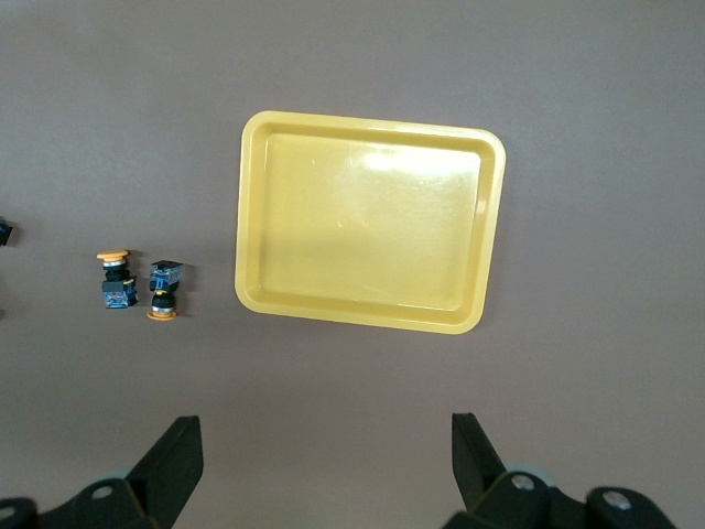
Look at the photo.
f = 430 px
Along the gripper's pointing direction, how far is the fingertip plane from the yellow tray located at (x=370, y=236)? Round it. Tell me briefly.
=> 42cm forward.
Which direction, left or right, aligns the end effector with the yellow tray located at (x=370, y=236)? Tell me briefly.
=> The yellow tray located at (x=370, y=236)? right.
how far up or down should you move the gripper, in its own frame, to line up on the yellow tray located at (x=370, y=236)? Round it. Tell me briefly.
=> About 5cm up.
